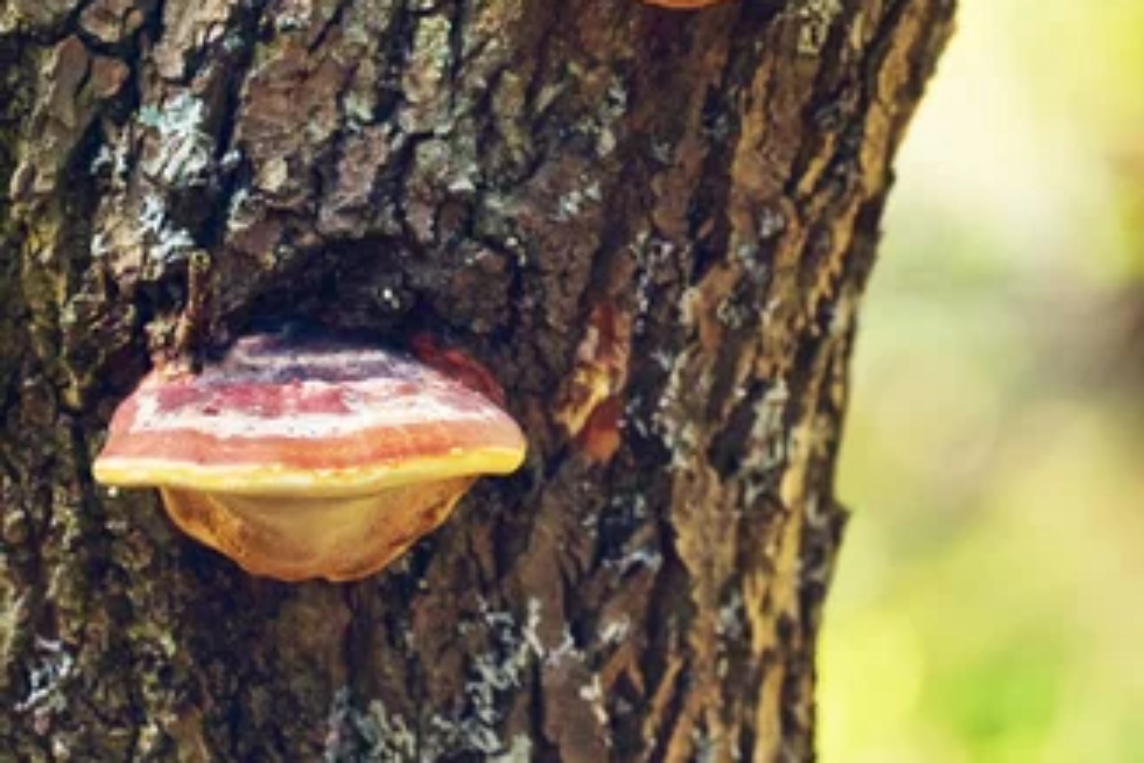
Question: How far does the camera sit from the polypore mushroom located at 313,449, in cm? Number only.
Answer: 73.0

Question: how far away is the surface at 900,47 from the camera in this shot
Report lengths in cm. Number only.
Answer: 82.1

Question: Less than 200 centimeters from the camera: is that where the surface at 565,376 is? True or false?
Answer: True

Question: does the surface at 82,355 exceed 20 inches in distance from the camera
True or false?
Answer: True

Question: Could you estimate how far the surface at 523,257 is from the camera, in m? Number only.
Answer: 0.789

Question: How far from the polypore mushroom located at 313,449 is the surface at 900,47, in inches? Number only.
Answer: 8.8

